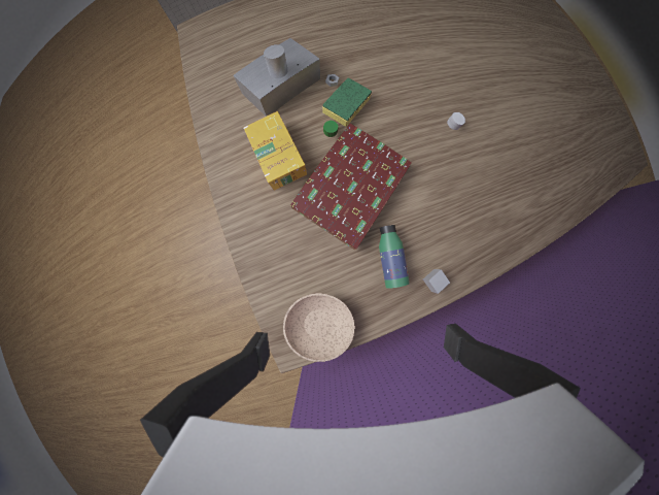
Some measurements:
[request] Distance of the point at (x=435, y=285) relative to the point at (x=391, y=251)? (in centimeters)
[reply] approximately 11.1 centimeters
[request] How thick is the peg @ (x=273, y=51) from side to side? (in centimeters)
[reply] approximately 3.8 centimeters
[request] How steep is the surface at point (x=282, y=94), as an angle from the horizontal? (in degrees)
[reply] approximately 90°
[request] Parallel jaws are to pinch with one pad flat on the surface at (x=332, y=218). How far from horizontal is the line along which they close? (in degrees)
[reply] approximately 90°
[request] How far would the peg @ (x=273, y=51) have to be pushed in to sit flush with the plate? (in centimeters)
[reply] approximately 6.1 centimeters
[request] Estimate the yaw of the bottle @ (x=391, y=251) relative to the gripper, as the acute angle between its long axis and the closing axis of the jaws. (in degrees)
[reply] approximately 81°
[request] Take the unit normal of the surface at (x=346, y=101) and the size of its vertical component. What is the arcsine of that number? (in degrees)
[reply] approximately 90°
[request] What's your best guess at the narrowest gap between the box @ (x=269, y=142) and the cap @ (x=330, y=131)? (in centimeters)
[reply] approximately 7.0 centimeters
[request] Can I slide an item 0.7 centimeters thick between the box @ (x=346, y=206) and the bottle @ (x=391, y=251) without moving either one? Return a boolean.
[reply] true
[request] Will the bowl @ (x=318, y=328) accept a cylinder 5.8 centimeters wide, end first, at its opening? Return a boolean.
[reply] true
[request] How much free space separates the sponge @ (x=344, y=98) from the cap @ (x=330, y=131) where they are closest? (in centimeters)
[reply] approximately 1.2 centimeters
